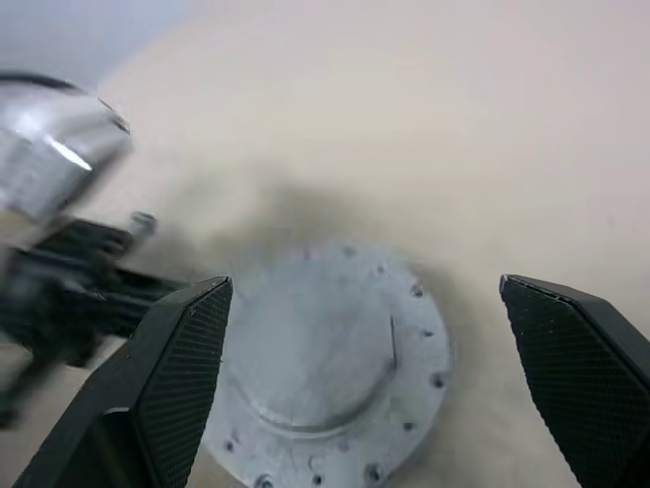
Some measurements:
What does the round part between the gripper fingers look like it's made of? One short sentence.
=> It looks like it's made of dull grey metal.
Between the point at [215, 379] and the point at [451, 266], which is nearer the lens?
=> Pretty sure it's the point at [215, 379].
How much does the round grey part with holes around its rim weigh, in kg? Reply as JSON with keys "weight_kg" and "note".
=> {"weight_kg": null, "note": "can't tell the weight from a photo"}
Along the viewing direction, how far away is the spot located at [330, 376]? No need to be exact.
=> Looks like 15 centimetres.
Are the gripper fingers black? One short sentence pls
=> Yes, both gripper fingers are black.
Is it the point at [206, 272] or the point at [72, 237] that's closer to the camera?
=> The closer one is the point at [72, 237].
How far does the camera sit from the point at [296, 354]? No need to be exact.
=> Its depth is about 16 centimetres.
